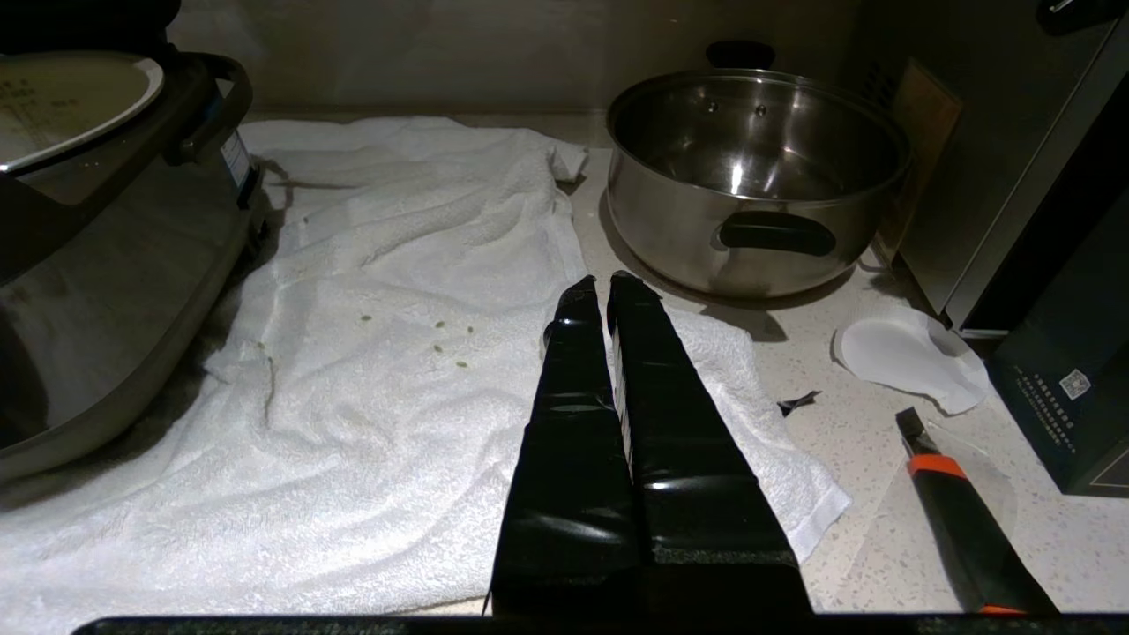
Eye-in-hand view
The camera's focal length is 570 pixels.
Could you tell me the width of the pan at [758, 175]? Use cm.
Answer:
22.5 cm
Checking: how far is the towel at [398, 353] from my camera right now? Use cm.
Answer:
43.3 cm
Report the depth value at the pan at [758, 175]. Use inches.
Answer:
23.0 in
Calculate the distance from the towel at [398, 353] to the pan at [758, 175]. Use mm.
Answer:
399 mm
